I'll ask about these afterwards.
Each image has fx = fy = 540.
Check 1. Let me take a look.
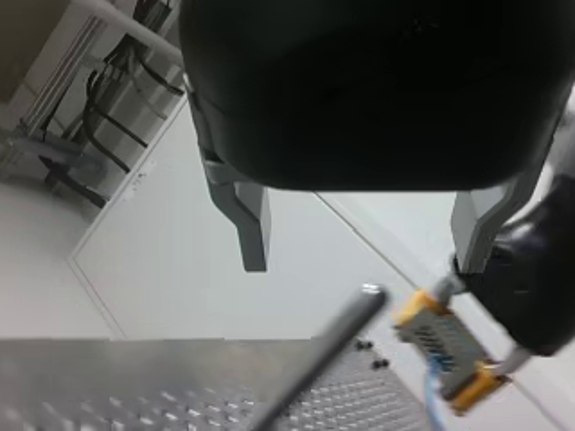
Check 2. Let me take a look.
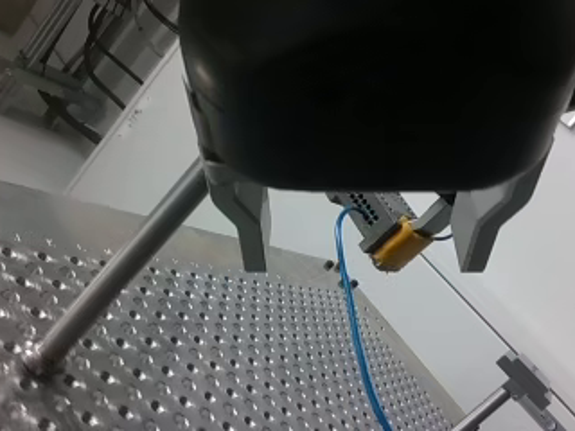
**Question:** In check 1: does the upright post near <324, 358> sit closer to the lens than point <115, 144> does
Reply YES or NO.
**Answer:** YES

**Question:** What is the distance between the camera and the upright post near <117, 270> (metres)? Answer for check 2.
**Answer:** 0.22 m

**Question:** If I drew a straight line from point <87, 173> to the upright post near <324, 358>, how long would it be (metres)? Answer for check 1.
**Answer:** 1.98 m

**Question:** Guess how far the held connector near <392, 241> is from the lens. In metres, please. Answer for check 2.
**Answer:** 0.28 m

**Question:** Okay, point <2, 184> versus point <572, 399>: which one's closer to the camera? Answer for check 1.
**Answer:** Point <572, 399>

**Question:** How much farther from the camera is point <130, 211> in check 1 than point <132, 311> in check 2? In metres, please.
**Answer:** 1.31 m

